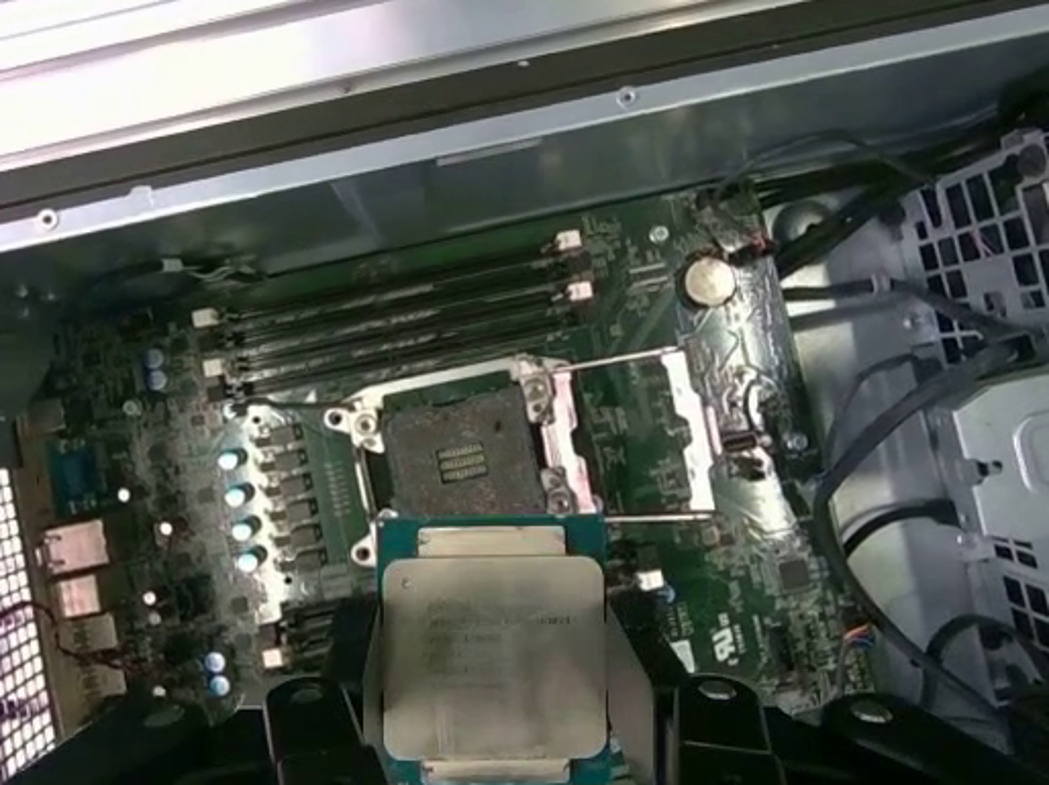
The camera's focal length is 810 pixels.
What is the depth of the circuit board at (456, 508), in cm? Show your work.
Physical size ≈ 28.7 cm
Endpoints: (99, 581), (809, 436)
Apparent size = √((809 - 99)² + (581 - 436)²) = 725 px
Distance from the camera = focal length · physical size / apparent size = 810 · 28.7 / 725 = 32.1 cm
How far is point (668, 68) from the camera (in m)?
0.188
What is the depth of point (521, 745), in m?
0.154
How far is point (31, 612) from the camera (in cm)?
29.1
